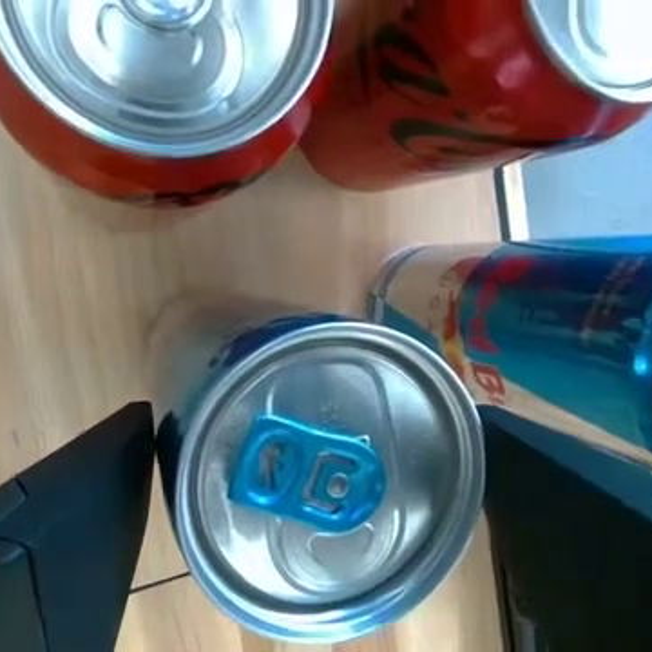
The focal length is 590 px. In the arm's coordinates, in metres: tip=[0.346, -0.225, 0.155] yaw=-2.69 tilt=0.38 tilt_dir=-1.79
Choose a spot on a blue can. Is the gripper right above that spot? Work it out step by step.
Blue can: pixel (651, 341)
Going straight down, the gripper lands at: (325, 427)
Error right in the image ≈ 0.059 m
Error up in the image ≈ 0.016 m
Image right, in the arm's axes = (cos(yaw), sin(yaw)) = (cos(-2.69), sin(-2.69)) = (-0.900, -0.436)
Image up, in the arm's axes = (-sin(yaw), cos(yaw)) = (0.436, -0.900)
Move = error right · image right + error up · image up = 0.059 · (-0.900, -0.436) + 0.016 · (0.436, -0.900) = (-0.046, -0.040) m
Target = tip + move = (0.346, -0.225) + (-0.046, -0.040) = (0.300, -0.265) m
Length of the move = √((-0.046)² + (-0.040)²) = 0.061 m
Lined up (within 0.02 m)? 0.061 ≥ 0.02, so no
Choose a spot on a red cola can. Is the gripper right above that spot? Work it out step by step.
Red cola can: pixel (479, 84)
Going straight down, the gripper lands at: (325, 427)
Error right in the image ≈ 0.034 m
Error up in the image ≈ 0.068 m
Image right, in the arm's axes = (cos(yaw), sin(yaw)) = (cos(-2.69), sin(-2.69)) = (-0.900, -0.436)
Image up, in the arm's axes = (-sin(yaw), cos(yaw)) = (0.436, -0.900)
Move = error right · image right + error up · image up = 0.034 · (-0.900, -0.436) + 0.068 · (0.436, -0.900) = (-0.001, -0.076) m
Target = tip + move = (0.346, -0.225) + (-0.001, -0.076) = (0.345, -0.301) m
Length of the move = √((-0.001)² + (-0.076)²) = 0.076 m
Lined up (within 0.02 m)? 0.076 ≥ 0.02, so no
